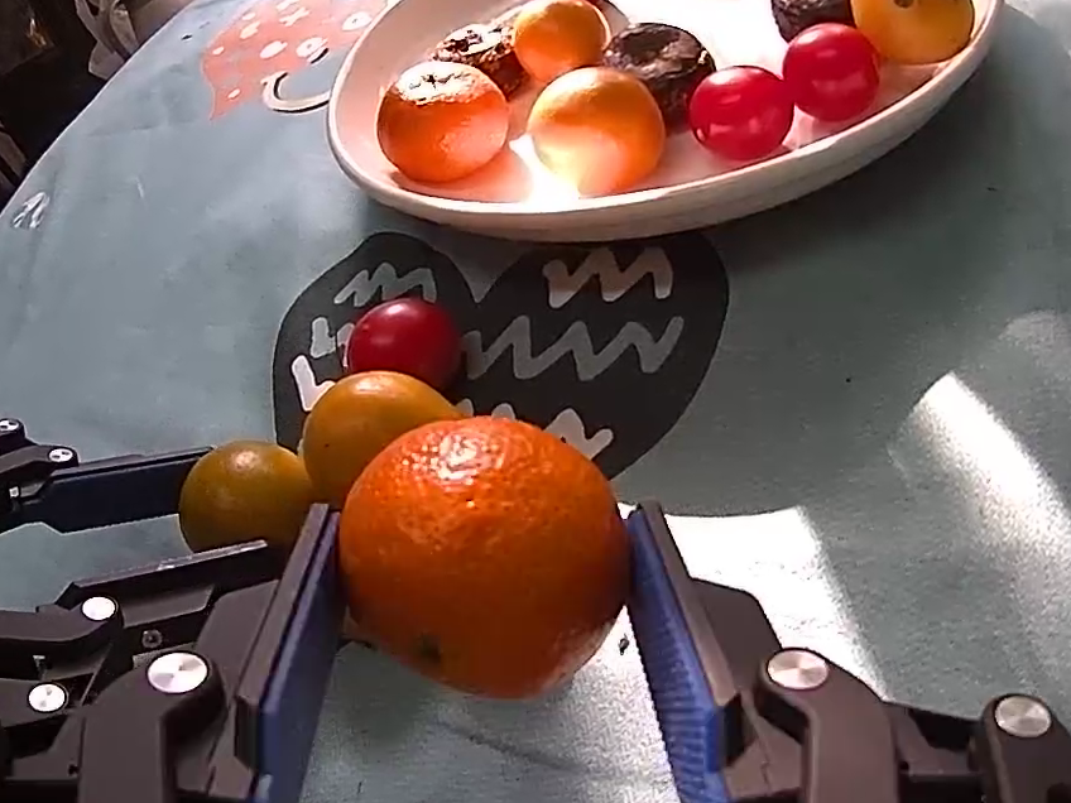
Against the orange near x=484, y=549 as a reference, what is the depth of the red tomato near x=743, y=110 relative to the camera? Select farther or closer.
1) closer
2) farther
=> 2) farther
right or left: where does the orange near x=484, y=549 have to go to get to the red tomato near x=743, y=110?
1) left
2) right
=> 2) right
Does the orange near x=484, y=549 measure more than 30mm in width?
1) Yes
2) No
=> 1) Yes
